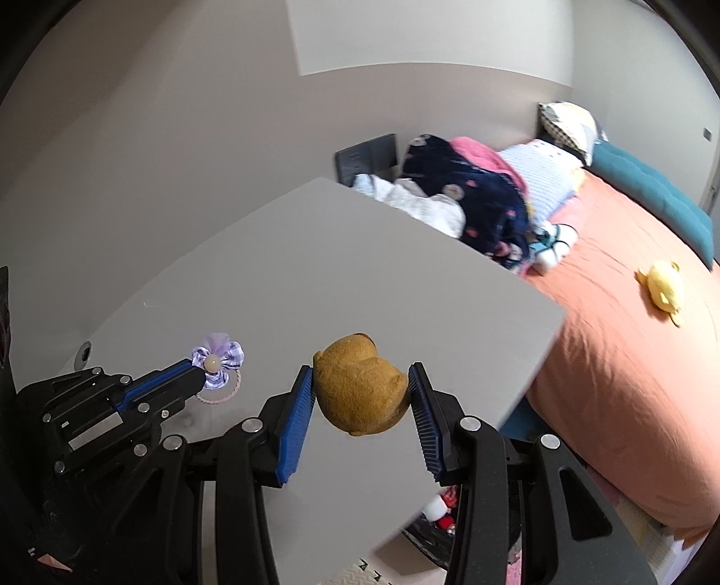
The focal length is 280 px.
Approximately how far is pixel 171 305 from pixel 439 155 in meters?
0.572

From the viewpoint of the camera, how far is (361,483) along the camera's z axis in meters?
0.188

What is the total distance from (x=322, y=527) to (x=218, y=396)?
16.2cm

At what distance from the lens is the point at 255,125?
361mm

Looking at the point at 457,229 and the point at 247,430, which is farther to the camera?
the point at 457,229

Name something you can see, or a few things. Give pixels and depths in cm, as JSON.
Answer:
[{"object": "brown plush", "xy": [360, 385], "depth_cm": 10.1}, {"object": "dark container", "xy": [432, 536], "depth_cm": 52.5}]

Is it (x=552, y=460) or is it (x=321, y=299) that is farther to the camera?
(x=321, y=299)

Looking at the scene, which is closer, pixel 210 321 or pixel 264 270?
pixel 210 321

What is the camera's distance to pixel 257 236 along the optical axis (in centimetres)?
40.7

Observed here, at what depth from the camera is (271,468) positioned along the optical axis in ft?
0.206

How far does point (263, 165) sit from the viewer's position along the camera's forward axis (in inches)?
16.45

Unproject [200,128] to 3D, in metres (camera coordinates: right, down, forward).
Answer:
(-0.246, -0.265, 0.302)

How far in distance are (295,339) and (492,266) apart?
249 mm

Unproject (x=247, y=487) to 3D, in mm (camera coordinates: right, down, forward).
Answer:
(-27, 44, 51)

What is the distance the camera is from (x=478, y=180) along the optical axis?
46.9 centimetres

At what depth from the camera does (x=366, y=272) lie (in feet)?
1.078

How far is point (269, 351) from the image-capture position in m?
0.274

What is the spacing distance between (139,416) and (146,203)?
0.377 meters
